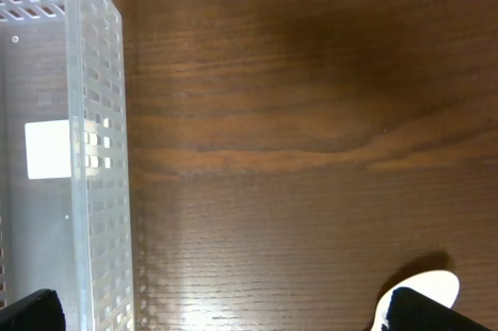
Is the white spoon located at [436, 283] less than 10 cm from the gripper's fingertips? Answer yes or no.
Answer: no
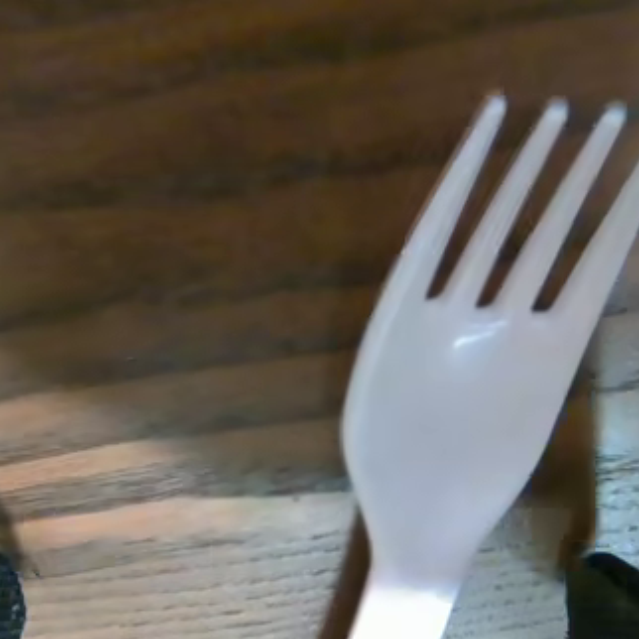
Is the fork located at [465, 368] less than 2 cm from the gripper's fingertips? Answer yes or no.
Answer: no
